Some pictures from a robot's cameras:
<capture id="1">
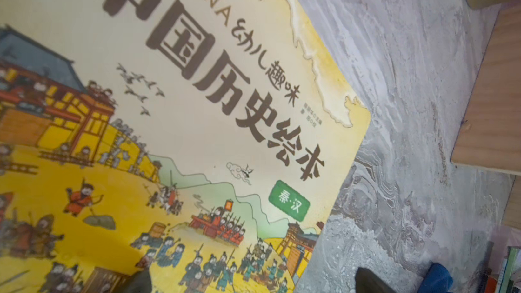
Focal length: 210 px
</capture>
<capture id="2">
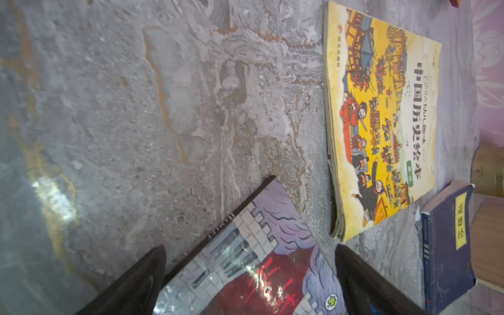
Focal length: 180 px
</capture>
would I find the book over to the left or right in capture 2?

Right

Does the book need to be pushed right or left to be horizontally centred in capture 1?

Right

